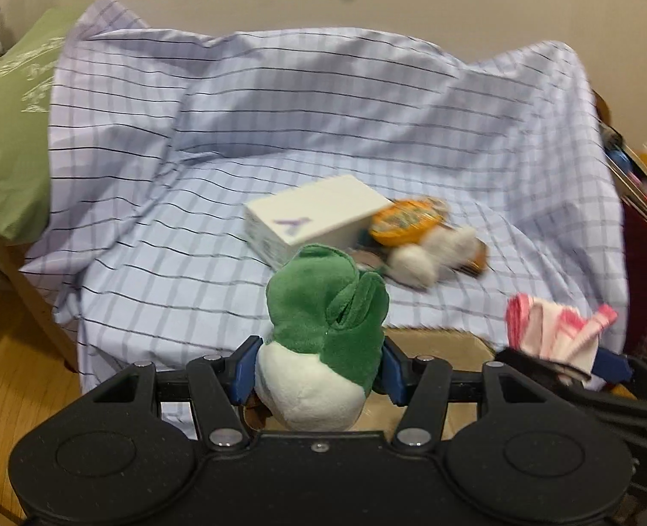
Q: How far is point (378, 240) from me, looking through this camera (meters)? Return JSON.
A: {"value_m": 0.362}
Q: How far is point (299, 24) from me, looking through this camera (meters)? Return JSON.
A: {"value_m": 0.465}
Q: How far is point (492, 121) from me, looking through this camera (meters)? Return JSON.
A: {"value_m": 0.503}
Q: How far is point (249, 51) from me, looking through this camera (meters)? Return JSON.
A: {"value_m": 0.458}
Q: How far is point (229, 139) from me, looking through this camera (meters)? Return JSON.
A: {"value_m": 0.527}
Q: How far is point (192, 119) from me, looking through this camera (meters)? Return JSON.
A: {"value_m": 0.498}
